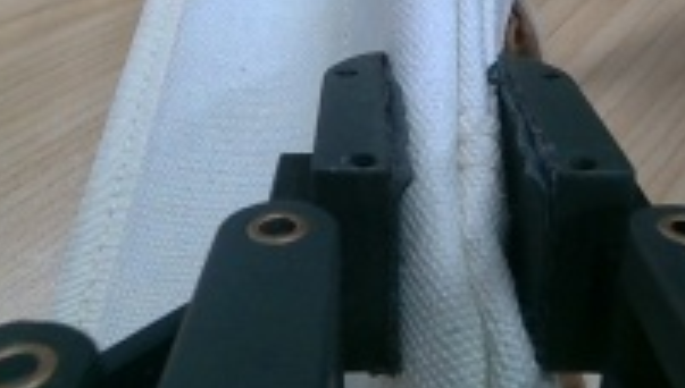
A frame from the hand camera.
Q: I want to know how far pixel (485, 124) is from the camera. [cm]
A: Close to 10.4 centimetres.
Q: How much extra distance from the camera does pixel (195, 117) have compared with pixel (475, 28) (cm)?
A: Around 7.6 centimetres deeper.
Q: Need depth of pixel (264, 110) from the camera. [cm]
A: Depth: 19.3 centimetres.
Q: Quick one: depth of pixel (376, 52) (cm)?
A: 12.0 centimetres.
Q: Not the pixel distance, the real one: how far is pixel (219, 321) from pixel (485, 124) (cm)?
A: Looks like 5.4 centimetres.
